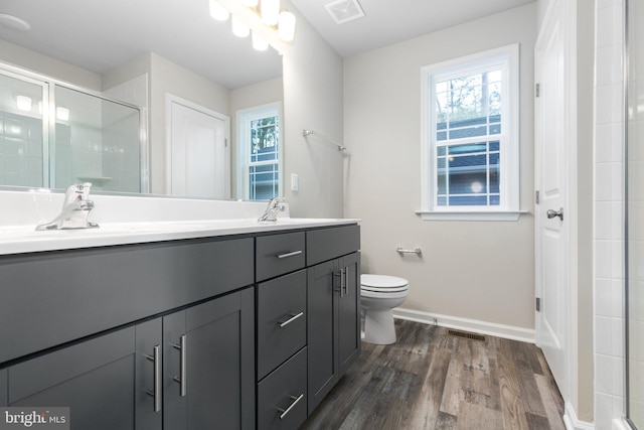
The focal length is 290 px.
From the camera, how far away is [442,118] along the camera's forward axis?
2.46 meters

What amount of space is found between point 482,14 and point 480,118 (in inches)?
29.2

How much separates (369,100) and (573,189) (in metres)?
1.83

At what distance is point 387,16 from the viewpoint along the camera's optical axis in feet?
7.25

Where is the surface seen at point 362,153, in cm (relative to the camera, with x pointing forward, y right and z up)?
(272, 38, 57)

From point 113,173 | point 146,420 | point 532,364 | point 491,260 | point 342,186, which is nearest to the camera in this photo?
point 146,420

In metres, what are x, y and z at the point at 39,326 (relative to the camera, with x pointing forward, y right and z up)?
(0.50, -0.48, -0.19)

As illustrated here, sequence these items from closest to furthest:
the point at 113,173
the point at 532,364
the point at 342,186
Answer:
1. the point at 113,173
2. the point at 532,364
3. the point at 342,186

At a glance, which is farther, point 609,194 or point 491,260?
point 491,260

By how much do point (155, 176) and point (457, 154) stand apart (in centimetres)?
218

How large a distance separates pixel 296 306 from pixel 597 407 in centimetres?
120

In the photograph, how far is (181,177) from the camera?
1354 millimetres

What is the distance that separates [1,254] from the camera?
18.1 inches

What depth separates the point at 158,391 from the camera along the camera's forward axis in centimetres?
67

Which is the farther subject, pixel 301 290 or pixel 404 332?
pixel 404 332

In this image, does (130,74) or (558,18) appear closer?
(130,74)

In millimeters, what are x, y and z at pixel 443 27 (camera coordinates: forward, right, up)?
(2352, 968, 1494)

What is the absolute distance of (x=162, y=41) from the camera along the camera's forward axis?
1302 millimetres

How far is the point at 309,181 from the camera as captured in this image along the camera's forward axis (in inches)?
89.0

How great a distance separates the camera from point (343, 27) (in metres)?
2.34

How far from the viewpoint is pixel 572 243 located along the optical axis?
127 centimetres

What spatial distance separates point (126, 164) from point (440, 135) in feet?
7.36

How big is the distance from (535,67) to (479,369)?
78.7 inches
